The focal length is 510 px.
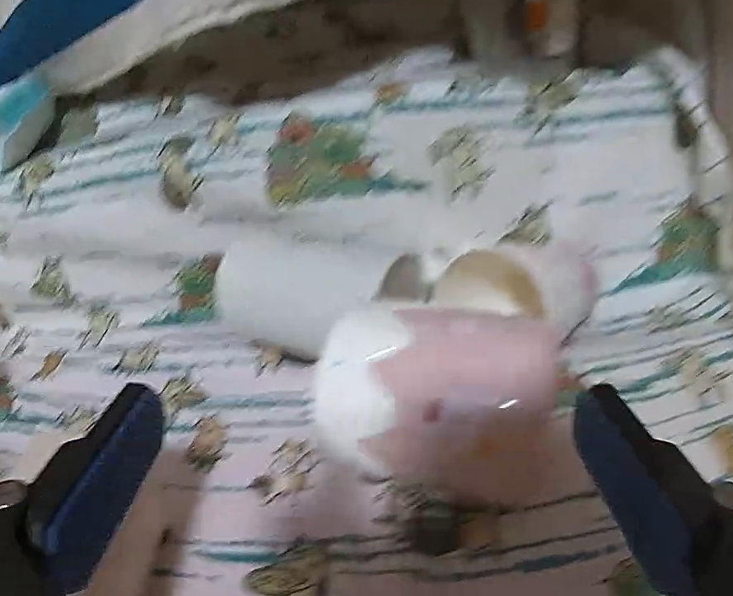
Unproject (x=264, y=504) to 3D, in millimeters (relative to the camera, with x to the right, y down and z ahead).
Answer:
(-50, 104, 235)

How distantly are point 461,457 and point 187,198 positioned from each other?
0.264 m

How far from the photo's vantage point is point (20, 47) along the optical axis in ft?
1.112

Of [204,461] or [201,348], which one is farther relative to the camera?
[201,348]

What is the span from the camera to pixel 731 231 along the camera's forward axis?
1.021ft

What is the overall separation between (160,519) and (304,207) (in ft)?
0.736

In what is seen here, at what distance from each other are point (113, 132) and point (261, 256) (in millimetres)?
211

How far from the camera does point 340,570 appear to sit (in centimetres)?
19.8

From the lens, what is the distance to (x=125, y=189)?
1.111ft

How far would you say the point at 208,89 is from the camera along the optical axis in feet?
1.316

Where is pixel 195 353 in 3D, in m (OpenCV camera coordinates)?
(-0.124, 0.042, 0.354)

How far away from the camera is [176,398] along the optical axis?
316 mm

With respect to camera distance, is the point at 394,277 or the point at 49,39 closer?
the point at 394,277

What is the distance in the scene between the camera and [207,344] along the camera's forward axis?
0.360 metres

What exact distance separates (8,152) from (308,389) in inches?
12.53

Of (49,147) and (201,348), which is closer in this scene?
(201,348)

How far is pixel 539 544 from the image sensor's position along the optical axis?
0.195m
